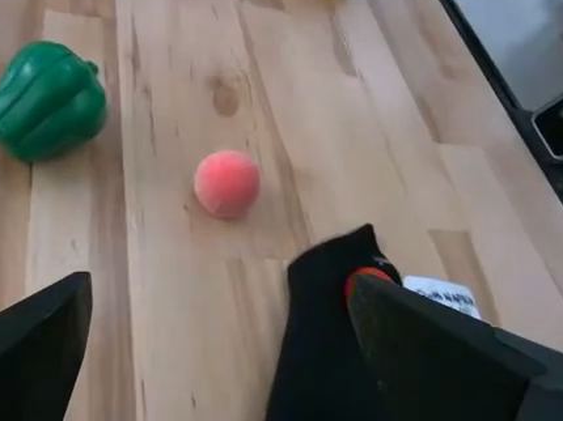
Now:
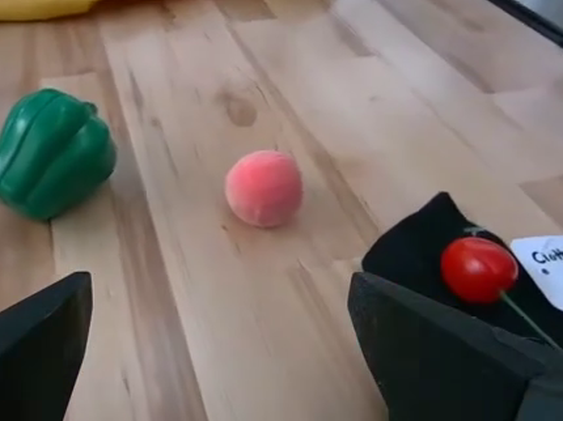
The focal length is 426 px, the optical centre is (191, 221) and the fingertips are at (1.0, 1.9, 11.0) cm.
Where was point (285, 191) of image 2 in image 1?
[243, 192]
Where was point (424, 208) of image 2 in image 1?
[351, 234]
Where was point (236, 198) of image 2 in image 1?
[202, 186]
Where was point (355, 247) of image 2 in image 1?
[287, 250]
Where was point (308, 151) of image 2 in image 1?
[273, 154]
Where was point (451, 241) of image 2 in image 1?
[360, 266]
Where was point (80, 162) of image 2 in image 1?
[73, 122]
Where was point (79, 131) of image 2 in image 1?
[78, 93]
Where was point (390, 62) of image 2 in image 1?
[369, 88]
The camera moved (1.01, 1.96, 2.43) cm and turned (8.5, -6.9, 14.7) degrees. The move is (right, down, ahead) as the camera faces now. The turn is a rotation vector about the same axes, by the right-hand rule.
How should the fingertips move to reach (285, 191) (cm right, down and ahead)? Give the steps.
In image 1: (243, 192)
Lens distortion: small
With the camera's turn undone = (243, 192) rotated by (-8.5, 6.9, -14.7) degrees = (294, 236)
Parallax in y = 236 − 191 = 45 px
Pixels from centre = 236 − 221 = 15 px
Depth = (focal length × move down − pixels from centre × move ahead) ÷ parallax = (426 × 1.96 − 15 × 2.43) ÷ 45 = (834.96 − 36.45) ÷ 45 = 798.51 ÷ 45 = 17.7 cm
Right of the camera = (x − centre x) × depth ÷ focal length = (285 − 191) × 17.7 ÷ 426 = 3.9 cm
Down from the camera = (y − centre y) × depth ÷ focal length = (191 − 221) × 17.7 ÷ 426 = -1.2 cm
Offset = (right, down, depth) − fingertips = (3.9, -1.2, 17.7) − (1.0, 1.9, 11.0) = (2.9, -3.1, 6.7) cm
Is that point where the fingertips would close? no
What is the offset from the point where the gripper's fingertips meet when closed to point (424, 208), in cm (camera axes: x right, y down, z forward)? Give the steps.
In image 1: (351, 234)
Lens distortion: small
With the camera's turn undone = (351, 234) rotated by (-8.5, 6.9, -14.7) degrees = (420, 249)
Parallax in y = 249 − 208 = 41 px
Pixels from centre = 249 − 221 = 28 px
Depth = (focal length × move down − pixels from centre × move ahead) ÷ parallax = (426 × 1.96 − 28 × 2.43) ÷ 41 = (834.96 − 68.04) ÷ 41 = 766.92 ÷ 41 = 18.7 cm
Right of the camera ≈ 10.4 cm
Down from the camera ≈ -0.6 cm
Offset = (right, down, depth) − fingertips = (10.4, -0.6, 18.7) − (1.0, 1.9, 11.0) = (9.4, -2.5, 7.7) cm
Is that point where the fingertips would close? no
